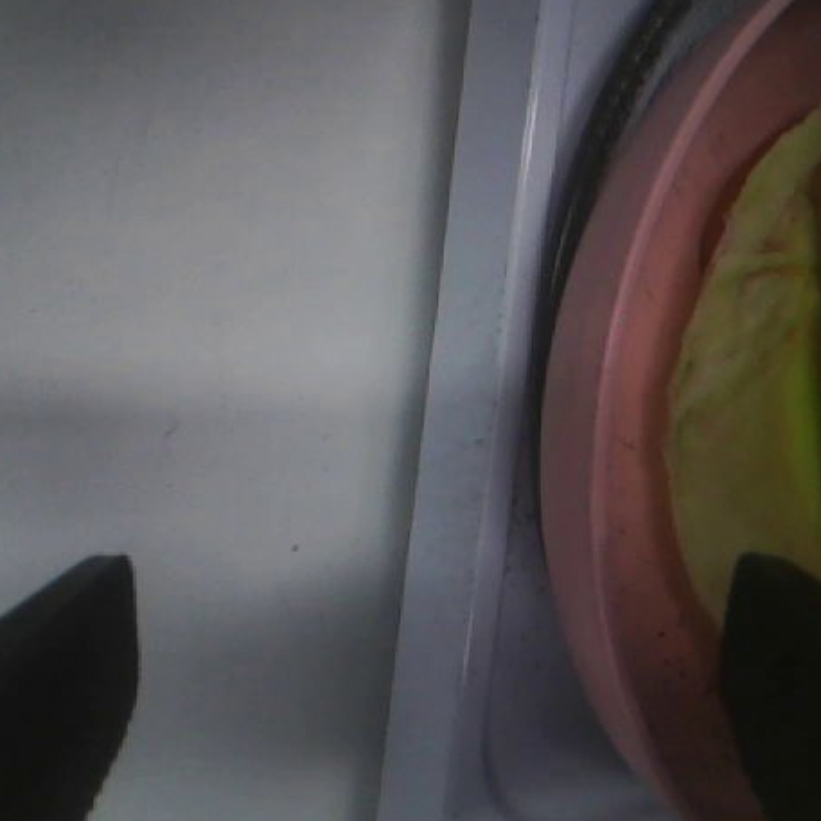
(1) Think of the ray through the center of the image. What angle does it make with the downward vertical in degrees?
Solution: 29°.
